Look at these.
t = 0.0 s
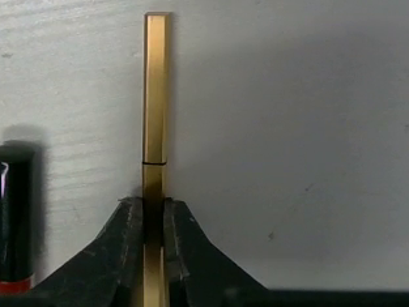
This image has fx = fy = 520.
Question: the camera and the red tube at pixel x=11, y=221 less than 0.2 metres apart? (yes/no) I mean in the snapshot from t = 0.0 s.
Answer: yes

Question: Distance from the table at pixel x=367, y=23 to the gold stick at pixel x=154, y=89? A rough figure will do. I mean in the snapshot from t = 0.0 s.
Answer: approx. 0.06 metres

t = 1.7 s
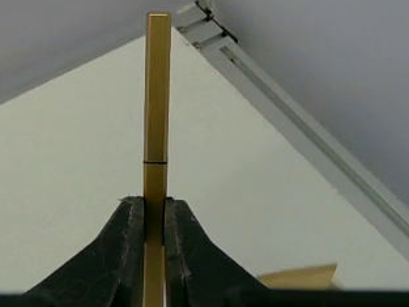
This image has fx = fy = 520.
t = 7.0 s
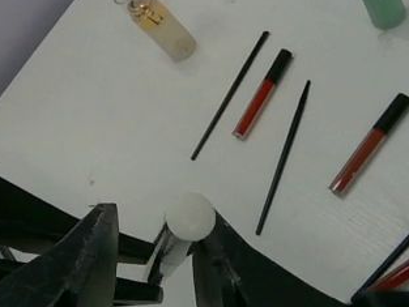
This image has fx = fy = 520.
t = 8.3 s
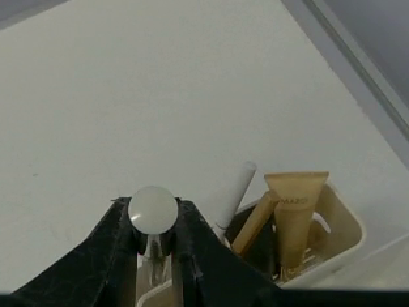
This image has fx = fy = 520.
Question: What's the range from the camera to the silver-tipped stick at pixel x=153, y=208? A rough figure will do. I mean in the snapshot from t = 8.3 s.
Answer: approx. 0.13 metres

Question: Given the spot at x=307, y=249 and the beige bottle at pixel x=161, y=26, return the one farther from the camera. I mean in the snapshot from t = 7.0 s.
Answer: the beige bottle at pixel x=161, y=26

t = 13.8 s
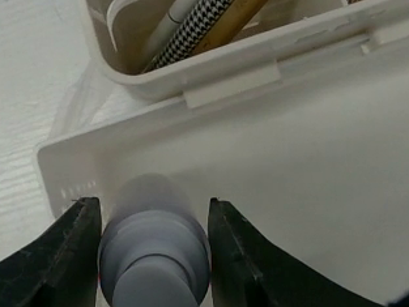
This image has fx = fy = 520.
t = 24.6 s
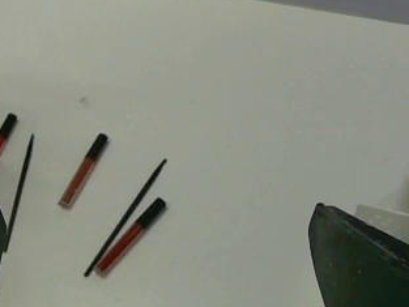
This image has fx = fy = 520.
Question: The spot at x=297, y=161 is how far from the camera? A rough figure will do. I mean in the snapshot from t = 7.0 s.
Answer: approx. 0.49 metres

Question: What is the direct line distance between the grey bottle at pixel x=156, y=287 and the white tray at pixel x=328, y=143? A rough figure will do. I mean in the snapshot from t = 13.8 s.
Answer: approx. 0.17 metres

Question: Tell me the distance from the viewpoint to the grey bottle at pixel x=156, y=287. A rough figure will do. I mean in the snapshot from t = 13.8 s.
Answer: approx. 0.11 metres

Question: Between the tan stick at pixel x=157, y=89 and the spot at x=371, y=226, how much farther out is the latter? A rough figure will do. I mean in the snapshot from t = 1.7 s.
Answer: approx. 0.25 metres

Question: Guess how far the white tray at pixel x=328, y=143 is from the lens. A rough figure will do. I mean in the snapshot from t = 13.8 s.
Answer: approx. 0.26 metres

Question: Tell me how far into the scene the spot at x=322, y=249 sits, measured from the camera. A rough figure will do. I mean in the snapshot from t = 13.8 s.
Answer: approx. 0.26 metres

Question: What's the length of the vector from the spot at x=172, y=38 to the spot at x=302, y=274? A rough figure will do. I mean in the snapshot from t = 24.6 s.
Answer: approx. 0.38 metres

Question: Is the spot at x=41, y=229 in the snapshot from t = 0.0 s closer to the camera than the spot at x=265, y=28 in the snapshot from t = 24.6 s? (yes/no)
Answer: yes

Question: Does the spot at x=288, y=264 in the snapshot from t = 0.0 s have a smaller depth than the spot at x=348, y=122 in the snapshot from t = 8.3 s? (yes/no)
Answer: yes

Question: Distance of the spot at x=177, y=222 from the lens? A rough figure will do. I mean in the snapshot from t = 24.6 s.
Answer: approx. 0.55 metres

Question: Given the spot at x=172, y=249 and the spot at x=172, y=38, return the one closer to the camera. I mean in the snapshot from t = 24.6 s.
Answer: the spot at x=172, y=249

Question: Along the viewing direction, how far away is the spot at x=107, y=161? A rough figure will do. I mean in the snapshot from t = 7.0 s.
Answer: approx. 0.61 metres

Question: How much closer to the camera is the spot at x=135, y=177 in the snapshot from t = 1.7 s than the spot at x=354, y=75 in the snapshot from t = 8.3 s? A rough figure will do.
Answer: 0.07 metres

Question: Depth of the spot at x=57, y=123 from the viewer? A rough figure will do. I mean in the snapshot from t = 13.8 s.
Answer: approx. 0.26 metres

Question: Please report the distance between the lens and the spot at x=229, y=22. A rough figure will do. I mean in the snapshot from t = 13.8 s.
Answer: approx. 0.16 metres

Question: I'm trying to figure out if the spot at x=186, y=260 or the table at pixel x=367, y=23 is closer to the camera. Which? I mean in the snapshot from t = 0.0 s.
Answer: the spot at x=186, y=260

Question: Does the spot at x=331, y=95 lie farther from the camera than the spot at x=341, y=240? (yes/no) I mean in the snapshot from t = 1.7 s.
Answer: yes

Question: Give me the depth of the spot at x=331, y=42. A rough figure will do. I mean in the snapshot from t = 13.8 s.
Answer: approx. 0.15 metres

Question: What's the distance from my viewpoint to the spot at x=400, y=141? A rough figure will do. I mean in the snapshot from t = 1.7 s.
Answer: approx. 0.42 metres

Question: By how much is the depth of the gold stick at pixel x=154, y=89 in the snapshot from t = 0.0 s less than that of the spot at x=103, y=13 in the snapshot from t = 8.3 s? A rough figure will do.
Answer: 0.36 metres

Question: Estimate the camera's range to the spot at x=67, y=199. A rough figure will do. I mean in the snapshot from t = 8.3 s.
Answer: approx. 0.42 metres

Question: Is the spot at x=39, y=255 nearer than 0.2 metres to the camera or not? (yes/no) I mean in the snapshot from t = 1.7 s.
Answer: no

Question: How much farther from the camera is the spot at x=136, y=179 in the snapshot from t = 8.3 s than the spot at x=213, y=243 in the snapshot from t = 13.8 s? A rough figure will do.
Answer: 0.29 metres

